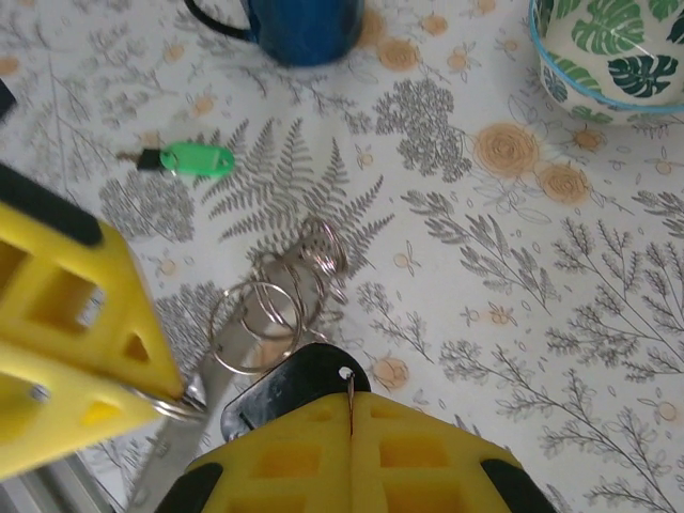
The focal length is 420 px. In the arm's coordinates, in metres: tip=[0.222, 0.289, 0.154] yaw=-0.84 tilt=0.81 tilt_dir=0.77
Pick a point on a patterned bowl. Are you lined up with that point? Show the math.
Patterned bowl: at (615, 53)
Spot straight below the gripper: (361, 417)
Gap right in the picture: about 0.180 m
Gap up in the picture: about 0.225 m
Picture right, in the arm's axes = (cos(yaw), sin(yaw)) = (cos(-0.84), sin(-0.84)) = (0.667, -0.745)
Picture up, in the arm's axes = (-sin(yaw), cos(yaw)) = (0.745, 0.667)
Move = gap right * picture right + gap up * picture up = 0.180 * (0.667, -0.745) + 0.225 * (0.745, 0.667) = (0.288, 0.016) m
Target = tip + move = (0.222, 0.289) + (0.288, 0.016) = (0.510, 0.305) m
Length of the move = sqrt(0.288^2 + 0.016^2) = 0.288 m
Lined up (within 0.02 m)? 0.288 >= 0.02, so no
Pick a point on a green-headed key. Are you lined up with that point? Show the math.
Green-headed key: at (192, 160)
Spot straight below the gripper: (361, 417)
Gap right in the picture: about -0.106 m
Gap up in the picture: about 0.161 m
Picture right, in the arm's axes = (cos(yaw), sin(yaw)) = (cos(-0.84), sin(-0.84)) = (0.667, -0.745)
Picture up, in the arm's axes = (-sin(yaw), cos(yaw)) = (0.745, 0.667)
Move = gap right * picture right + gap up * picture up = -0.106 * (0.667, -0.745) + 0.161 * (0.745, 0.667) = (0.049, 0.186) m
Target = tip + move = (0.222, 0.289) + (0.049, 0.186) = (0.271, 0.475) m
Length of the move = sqrt(0.049^2 + 0.186^2) = 0.192 m
Lined up (within 0.02 m)? 0.192 >= 0.02, so no
